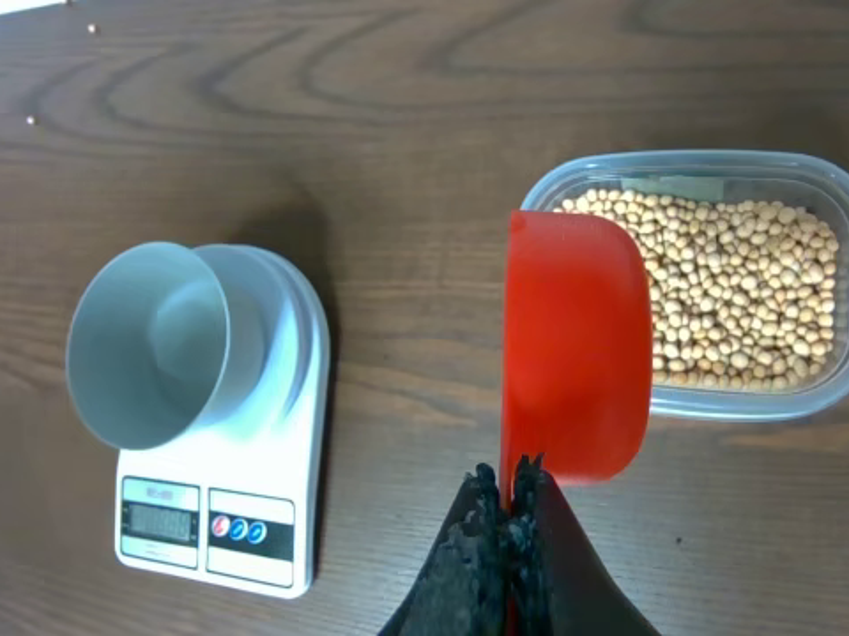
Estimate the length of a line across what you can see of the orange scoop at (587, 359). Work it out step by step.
Real span: about 2.9 cm
Edge pixels: (505, 357), (650, 362)
Apparent span = sqrt((650 - 505)^2 + (362 - 357)^2) = 145 px
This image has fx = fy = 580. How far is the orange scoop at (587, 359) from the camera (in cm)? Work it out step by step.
Distance = focal length * real span / apparent span = 580 * 2.9 / 145 = 11.6 cm
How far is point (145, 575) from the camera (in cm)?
40.1
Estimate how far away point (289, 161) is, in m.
0.418
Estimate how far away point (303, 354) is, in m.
0.355
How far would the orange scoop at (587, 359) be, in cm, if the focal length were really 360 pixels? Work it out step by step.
Distance = focal length * real span / apparent span = 360 * 2.9 / 145 = 7.2 cm
